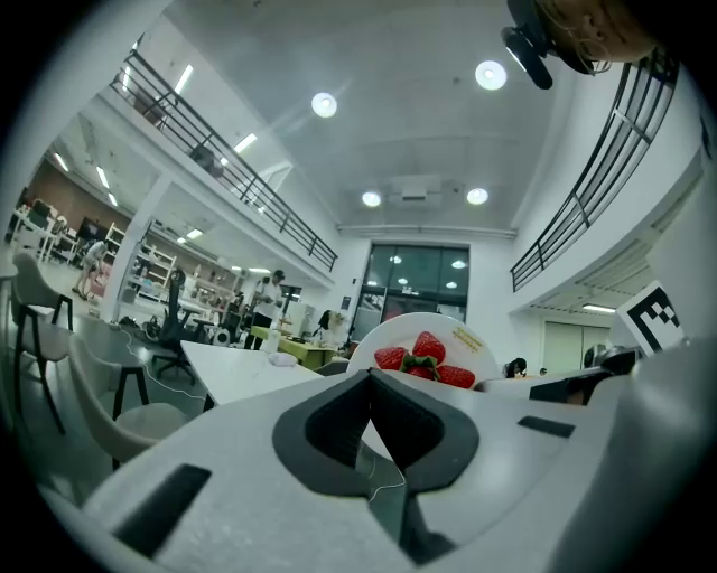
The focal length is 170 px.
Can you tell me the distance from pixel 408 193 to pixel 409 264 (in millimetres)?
2452

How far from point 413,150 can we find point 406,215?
229.1cm

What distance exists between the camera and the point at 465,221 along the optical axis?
499.6cm

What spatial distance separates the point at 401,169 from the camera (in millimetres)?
4227

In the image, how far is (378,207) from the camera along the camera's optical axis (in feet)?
18.932

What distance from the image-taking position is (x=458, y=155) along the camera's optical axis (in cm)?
331.9

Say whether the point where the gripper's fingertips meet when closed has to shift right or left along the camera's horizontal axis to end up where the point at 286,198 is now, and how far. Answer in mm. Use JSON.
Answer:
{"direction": "left", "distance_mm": 2169}

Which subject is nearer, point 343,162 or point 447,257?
point 343,162

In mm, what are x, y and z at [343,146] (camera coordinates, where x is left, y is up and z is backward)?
(556, 3895, -3889)

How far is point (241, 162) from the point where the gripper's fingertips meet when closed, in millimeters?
4584

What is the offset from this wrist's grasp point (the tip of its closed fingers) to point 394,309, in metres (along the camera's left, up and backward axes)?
(-1.018, -0.700, -5.342)

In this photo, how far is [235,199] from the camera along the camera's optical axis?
2600mm

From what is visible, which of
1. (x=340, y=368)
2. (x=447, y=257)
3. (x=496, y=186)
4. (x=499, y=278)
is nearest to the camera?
(x=340, y=368)

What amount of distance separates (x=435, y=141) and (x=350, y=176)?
8.934 feet

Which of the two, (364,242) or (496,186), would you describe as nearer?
(496,186)

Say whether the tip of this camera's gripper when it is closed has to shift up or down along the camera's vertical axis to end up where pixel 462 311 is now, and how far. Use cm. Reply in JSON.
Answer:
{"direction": "down", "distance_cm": 72.1}

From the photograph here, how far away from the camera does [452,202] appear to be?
463.4cm

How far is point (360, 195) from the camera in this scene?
549.1 cm

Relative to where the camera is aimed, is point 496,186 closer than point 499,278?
Yes

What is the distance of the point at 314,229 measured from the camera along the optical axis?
17.574 ft

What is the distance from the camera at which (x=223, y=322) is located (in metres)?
2.824

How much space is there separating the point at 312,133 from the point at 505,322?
755.3 cm

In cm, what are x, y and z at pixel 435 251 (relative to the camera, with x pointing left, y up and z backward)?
(-252.8, 124.6, -565.9)

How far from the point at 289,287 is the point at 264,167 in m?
4.829

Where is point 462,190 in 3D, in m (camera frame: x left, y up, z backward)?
(-2.890, 2.815, -4.185)

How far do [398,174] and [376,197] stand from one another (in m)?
0.946

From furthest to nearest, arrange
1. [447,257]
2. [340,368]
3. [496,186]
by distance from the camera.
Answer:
[447,257]
[496,186]
[340,368]
